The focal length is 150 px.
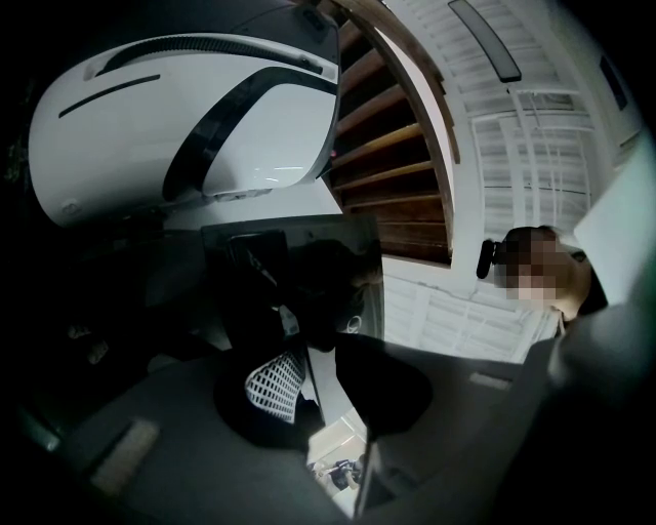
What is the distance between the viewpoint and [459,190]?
106.5 centimetres

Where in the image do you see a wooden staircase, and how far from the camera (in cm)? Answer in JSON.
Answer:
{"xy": [388, 174], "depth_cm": 125.0}

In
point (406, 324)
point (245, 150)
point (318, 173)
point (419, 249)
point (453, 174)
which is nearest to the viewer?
point (245, 150)

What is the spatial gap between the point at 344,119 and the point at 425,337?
9.459 ft

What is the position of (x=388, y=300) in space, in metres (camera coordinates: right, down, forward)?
(1.095, 0.672, 2.469)

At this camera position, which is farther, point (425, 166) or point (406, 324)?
point (406, 324)

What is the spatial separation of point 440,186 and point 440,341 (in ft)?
6.825

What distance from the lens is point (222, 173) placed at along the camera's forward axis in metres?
0.298

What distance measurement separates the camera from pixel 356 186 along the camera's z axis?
1.745 m

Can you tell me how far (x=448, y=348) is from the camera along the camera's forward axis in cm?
166.3

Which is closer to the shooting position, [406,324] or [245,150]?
[245,150]

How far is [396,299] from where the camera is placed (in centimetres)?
234.8

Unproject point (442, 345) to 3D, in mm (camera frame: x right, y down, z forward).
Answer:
(1696, 1206, 1752)

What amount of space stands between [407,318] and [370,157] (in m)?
2.296

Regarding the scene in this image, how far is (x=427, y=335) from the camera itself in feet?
6.366

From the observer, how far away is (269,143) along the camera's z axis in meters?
0.303

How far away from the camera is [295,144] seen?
340mm

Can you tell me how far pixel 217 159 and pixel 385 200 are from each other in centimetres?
154.0
